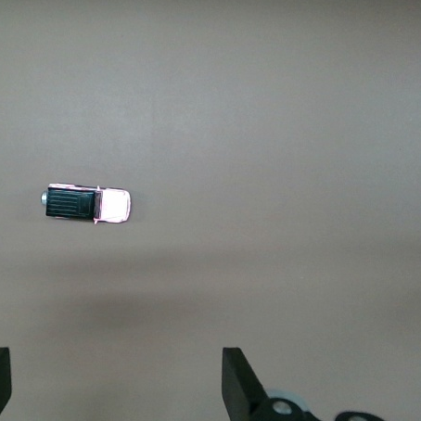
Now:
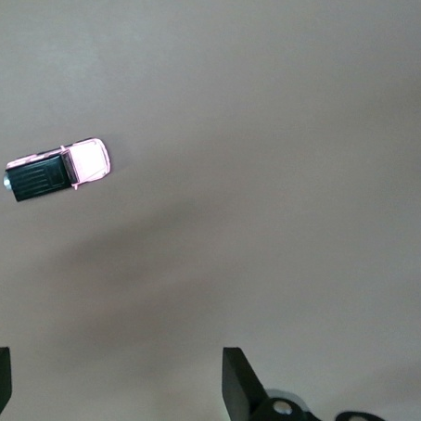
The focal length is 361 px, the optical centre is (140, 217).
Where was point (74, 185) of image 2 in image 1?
[95, 220]
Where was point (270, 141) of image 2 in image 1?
[261, 243]
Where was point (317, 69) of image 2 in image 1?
[315, 201]
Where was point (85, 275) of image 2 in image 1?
[73, 298]
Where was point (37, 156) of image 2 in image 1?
[75, 186]
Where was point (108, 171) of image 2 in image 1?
[125, 219]
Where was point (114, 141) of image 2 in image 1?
[139, 198]
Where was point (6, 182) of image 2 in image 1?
[44, 197]
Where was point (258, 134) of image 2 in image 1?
[253, 235]
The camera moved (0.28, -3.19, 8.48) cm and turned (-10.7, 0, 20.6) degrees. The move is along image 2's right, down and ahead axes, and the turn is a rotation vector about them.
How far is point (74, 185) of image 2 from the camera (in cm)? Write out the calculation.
In image 1: (95, 220)
Lens distortion: small
Without the rotation = (95, 220) rotated by (10.7, 0, -20.6) degrees = (86, 169)
Shift in y = 169 - 185 = -16 px
Pixels from centre = 169 - 217 = -48 px
Depth = (focal length * move down - pixels from centre * move ahead) / shift = (361 * (-3.19) - (-48) * 8.48) / (-16) = (-1151.59 - (-407.04)) / (-16) = -744.55 / (-16) = 46.5 cm
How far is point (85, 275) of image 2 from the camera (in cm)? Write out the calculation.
In image 1: (73, 298)
Lens distortion: small
Without the rotation = (73, 298) rotated by (10.7, 0, -20.6) degrees = (95, 248)
Shift in y = 248 - 275 = -27 px
Pixels from centre = 248 - 217 = 31 px
Depth = (focal length * move down - pixels from centre * move ahead) / shift = (361 * (-3.19) - 31 * 8.48) / (-27) = (-1151.59 - 262.88) / (-27) = -1414.47 / (-27) = 52.4 cm
